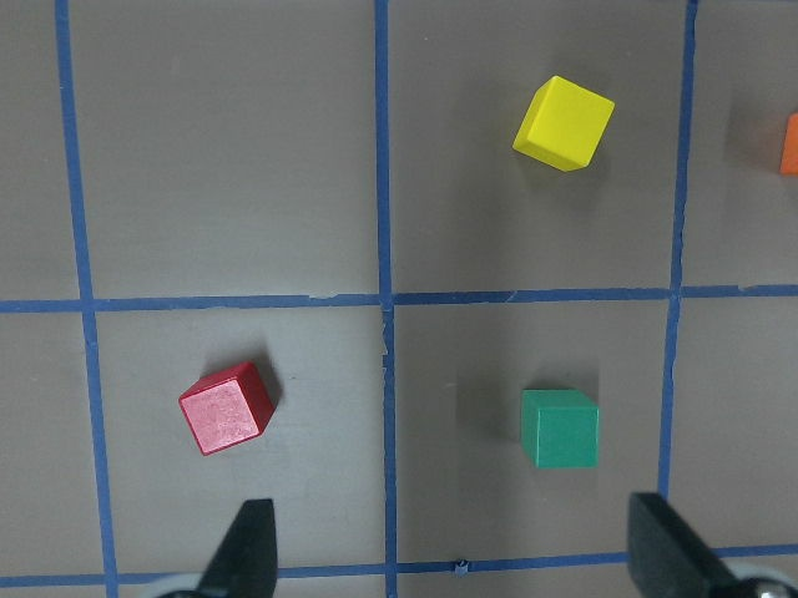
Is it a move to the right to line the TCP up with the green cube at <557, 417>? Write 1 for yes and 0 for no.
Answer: 1
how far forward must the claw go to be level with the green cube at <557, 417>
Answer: 25.6 centimeters.
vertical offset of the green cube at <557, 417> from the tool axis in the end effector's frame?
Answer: Down by 5.5 centimeters.
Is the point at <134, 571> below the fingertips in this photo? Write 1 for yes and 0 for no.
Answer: 1.
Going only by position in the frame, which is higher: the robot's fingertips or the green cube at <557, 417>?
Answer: The green cube at <557, 417>.
